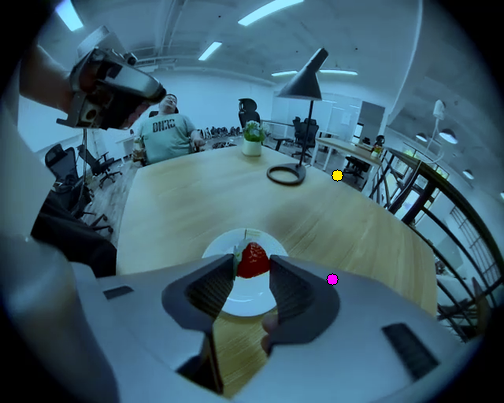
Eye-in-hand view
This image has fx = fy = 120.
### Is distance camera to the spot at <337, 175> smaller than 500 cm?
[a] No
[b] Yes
[b]

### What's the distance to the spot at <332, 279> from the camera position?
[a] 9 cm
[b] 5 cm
[b]

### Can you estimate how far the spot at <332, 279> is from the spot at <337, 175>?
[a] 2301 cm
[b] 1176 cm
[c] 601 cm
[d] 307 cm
[d]

